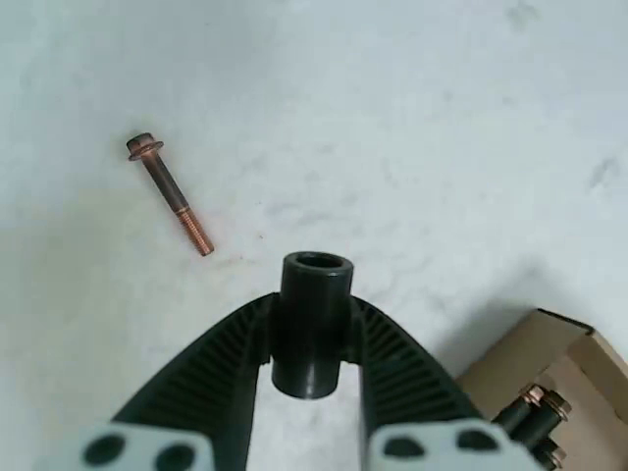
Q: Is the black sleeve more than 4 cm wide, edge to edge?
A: No.
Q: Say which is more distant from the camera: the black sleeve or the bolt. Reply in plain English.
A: It would be the bolt.
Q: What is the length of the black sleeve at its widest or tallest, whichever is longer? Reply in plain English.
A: Looks like 4.2 cm.
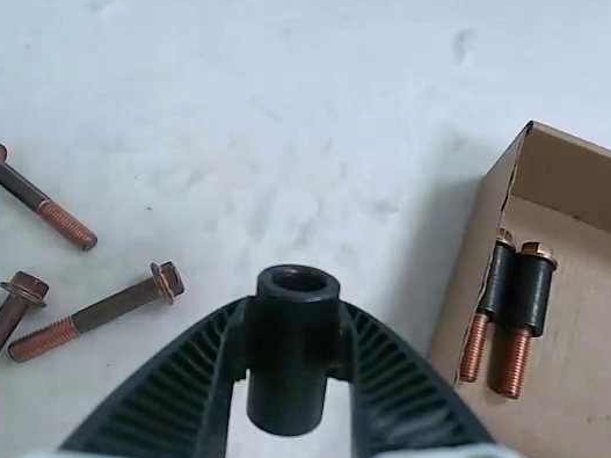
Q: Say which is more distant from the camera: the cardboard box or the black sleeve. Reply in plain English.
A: It would be the cardboard box.
